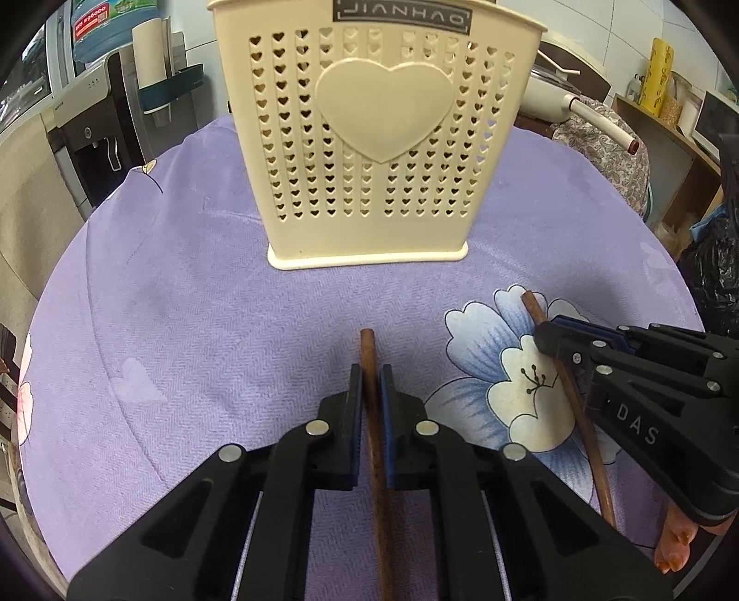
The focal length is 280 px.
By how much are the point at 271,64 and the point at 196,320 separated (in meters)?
0.14

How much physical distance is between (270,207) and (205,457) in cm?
12.8

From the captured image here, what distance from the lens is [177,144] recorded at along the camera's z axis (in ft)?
1.83

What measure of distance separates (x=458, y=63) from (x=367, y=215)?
9.1cm

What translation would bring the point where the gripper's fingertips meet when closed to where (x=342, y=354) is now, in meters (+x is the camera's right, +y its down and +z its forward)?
(-0.013, -0.008, 0.007)

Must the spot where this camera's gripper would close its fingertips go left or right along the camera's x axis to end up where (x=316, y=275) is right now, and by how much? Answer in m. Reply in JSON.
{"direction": "left", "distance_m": 0.031}

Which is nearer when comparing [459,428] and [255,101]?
[255,101]

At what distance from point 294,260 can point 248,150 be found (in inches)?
2.97

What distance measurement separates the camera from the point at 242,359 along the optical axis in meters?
0.13

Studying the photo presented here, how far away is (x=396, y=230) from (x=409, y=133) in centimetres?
6.0

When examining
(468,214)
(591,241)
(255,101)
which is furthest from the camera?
(591,241)

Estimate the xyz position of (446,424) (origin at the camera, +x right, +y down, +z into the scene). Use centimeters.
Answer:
(3.5, 5.7, 11.7)

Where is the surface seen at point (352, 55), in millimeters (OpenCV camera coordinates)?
(-6, -91, 76)

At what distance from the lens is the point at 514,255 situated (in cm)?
18.3

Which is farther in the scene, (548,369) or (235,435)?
(548,369)

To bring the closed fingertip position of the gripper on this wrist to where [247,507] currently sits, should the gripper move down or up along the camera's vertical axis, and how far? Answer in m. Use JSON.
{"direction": "down", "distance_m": 0.019}

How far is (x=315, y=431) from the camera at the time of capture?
75mm

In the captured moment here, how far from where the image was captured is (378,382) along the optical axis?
12.3 cm

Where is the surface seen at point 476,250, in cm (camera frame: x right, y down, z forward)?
(7.4, -3.4, 18.5)

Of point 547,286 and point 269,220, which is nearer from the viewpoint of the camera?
point 269,220

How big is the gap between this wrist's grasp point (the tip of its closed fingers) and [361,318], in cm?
3.2

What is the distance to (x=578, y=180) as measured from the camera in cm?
26.6

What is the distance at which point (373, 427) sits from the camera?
0.11 metres

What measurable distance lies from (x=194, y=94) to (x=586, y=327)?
94.0 centimetres

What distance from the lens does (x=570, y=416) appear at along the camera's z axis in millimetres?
115

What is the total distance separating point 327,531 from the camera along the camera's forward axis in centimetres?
8.7

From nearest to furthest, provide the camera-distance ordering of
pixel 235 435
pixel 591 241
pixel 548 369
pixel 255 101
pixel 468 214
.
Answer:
pixel 255 101, pixel 235 435, pixel 548 369, pixel 468 214, pixel 591 241
